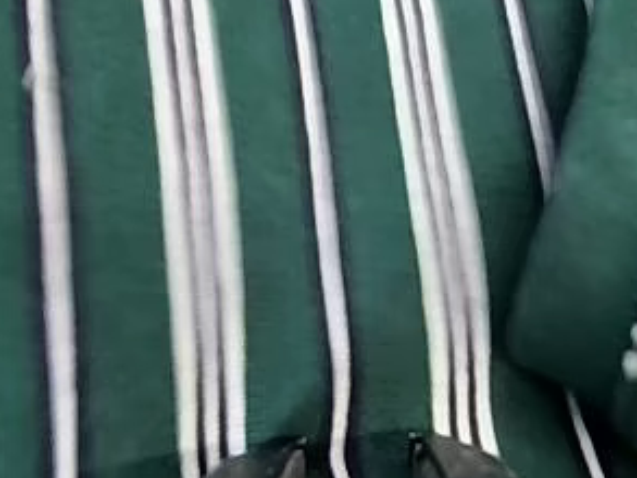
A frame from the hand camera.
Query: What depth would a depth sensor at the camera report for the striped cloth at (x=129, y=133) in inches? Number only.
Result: 4.0
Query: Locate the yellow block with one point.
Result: No yellow block in view.
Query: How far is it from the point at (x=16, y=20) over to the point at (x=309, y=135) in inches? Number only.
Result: 1.7
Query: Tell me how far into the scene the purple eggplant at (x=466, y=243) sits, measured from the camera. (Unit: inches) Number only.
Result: No purple eggplant in this image.
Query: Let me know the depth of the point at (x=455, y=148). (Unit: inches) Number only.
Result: 4.4
